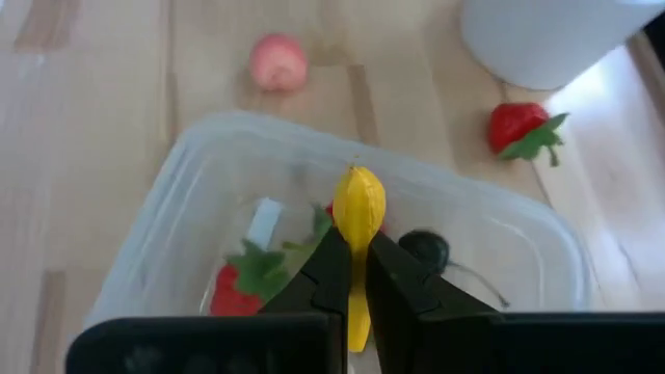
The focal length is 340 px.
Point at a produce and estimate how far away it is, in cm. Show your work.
Location: (523, 126)
Opposite edges: (523, 158), (531, 103)
Apparent span = √((531 − 523)² + (158 − 103)²) = 56 px
Actual span ≈ 3.2 cm
Distance from the camera = focal length × actual span / apparent span = 340 × 3.2 / 56 = 19.4 cm
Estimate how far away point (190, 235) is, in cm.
14.2
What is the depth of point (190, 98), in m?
0.199
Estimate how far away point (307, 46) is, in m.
0.221
